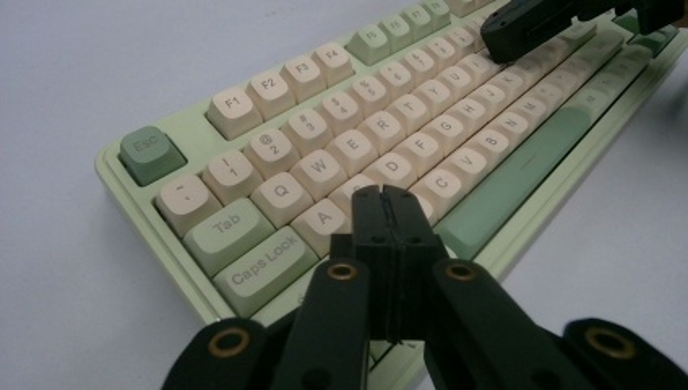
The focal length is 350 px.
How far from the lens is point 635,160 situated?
198 millimetres

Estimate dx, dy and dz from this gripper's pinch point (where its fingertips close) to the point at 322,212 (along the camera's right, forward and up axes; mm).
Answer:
(-18, 16, 0)

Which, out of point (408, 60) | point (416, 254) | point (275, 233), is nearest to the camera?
point (416, 254)

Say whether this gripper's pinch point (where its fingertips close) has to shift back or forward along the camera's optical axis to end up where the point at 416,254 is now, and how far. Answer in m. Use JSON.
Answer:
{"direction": "back", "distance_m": 0.039}

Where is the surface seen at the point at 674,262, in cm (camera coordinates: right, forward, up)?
(15.4, 16.2, -3.2)

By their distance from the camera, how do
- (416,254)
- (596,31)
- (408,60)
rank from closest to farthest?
(416,254) < (408,60) < (596,31)

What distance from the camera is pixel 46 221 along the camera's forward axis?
14.7cm

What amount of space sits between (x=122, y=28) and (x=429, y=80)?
201mm

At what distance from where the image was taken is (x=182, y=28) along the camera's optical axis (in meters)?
0.234

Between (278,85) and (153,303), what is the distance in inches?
3.97

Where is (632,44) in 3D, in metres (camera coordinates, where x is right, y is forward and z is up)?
(0.186, 0.224, 0.096)

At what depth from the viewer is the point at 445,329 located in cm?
6.3

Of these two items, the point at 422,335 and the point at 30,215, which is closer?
the point at 422,335

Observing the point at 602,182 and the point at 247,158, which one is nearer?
the point at 247,158

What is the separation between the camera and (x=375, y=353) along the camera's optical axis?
108mm

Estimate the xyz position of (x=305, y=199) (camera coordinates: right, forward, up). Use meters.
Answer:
(-0.014, 0.132, -0.002)

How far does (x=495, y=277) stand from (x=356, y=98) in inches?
3.71

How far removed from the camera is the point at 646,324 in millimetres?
146

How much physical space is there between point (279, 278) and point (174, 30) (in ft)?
0.664

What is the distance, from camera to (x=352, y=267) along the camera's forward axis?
0.071 meters

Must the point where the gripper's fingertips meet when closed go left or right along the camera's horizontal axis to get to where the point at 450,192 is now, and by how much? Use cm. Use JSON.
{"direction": "right", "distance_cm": 3.2}

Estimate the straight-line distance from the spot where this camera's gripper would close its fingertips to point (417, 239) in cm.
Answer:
3.7

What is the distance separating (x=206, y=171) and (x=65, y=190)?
3.15 inches

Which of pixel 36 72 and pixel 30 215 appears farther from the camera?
pixel 36 72

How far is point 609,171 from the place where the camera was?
19.1 centimetres

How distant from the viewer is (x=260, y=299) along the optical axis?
0.364 feet

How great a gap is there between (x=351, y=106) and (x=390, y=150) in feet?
0.084
